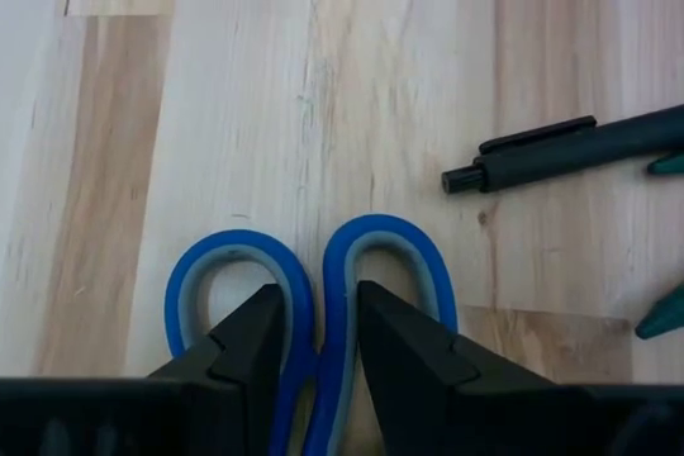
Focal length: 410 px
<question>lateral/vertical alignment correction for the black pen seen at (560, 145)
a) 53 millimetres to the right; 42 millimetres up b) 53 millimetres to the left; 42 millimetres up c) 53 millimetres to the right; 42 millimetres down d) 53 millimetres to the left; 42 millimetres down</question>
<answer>a)</answer>
